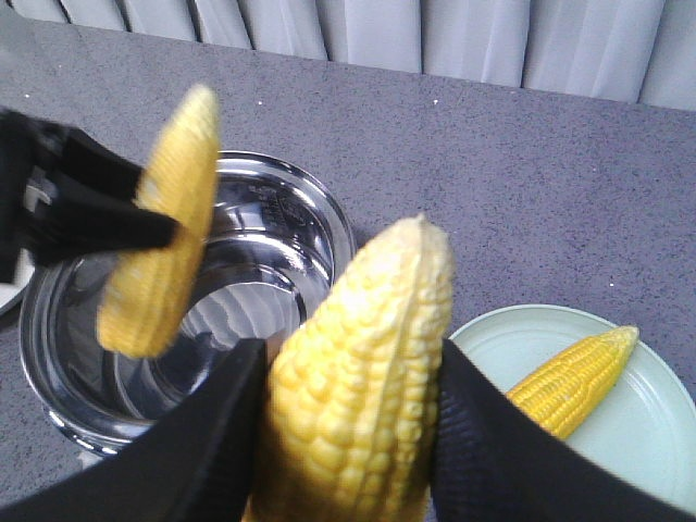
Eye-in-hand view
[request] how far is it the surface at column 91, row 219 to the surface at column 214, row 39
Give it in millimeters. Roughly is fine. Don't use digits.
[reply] Five hundred forty-two millimetres
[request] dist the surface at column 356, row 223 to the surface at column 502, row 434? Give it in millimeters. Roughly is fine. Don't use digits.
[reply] Four hundred eighty-three millimetres
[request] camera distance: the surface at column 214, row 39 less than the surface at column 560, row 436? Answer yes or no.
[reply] No
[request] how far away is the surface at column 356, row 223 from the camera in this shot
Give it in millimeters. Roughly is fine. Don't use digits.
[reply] Five hundred sixty-one millimetres
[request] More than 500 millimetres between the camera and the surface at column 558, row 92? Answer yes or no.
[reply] Yes
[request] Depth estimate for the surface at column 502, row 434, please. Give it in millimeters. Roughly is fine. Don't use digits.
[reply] Eighty millimetres
